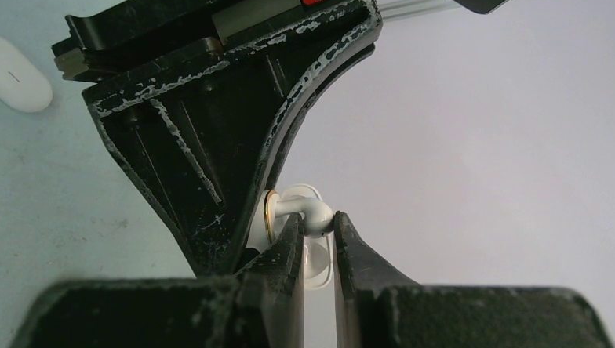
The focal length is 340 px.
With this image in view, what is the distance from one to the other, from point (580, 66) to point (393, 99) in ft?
1.29

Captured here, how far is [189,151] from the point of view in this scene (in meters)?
0.12

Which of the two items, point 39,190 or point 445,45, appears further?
point 445,45

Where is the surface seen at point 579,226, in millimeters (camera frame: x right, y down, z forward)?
(520, 100, 618)

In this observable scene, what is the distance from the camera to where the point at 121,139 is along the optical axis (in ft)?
0.39

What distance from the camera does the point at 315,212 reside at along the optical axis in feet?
0.47

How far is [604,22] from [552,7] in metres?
0.11

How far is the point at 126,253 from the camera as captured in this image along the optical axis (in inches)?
15.64

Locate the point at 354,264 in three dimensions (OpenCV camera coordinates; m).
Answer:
(0.012, 0.023, 0.087)

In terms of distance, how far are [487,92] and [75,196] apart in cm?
77.4

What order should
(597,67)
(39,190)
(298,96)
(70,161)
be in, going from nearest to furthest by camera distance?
(298,96) < (39,190) < (70,161) < (597,67)

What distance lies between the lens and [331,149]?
32.50 inches

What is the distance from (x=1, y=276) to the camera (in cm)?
27.8

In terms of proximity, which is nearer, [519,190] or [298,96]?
[298,96]

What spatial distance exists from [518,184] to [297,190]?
2.221 ft

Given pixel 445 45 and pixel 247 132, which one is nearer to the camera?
pixel 247 132

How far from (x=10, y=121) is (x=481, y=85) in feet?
2.63

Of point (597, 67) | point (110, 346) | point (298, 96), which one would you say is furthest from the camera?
point (597, 67)

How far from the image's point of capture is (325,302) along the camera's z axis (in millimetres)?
736

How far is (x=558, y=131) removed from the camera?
2.205 feet

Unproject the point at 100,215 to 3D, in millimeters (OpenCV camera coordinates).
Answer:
(-224, 45, 370)

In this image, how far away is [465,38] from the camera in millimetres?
787

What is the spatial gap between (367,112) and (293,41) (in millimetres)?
739
